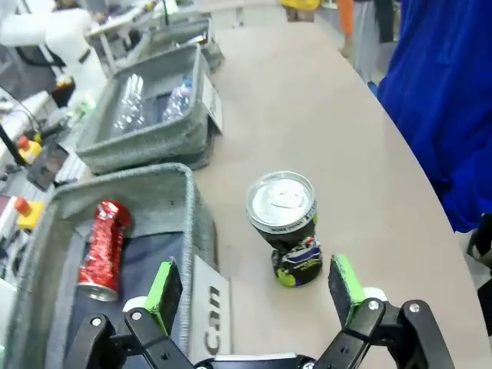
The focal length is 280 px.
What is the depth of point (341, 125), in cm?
46.9
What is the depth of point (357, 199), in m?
0.360
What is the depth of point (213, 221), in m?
0.354
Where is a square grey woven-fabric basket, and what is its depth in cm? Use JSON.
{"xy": [161, 196], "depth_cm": 35.4}
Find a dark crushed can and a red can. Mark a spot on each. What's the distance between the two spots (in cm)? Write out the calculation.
Dark crushed can: at (280, 201), depth ≈ 21.3 cm
Red can: at (100, 273), depth ≈ 27.4 cm
Gap in the image plane ≈ 20.9 cm
Depth gap = 27.4 - 21.3 = 6.1 cm
Straight-line distance = √(gap in the image plane² + depth gap²) = √(20.9² + 6.1²) = 21.8 cm
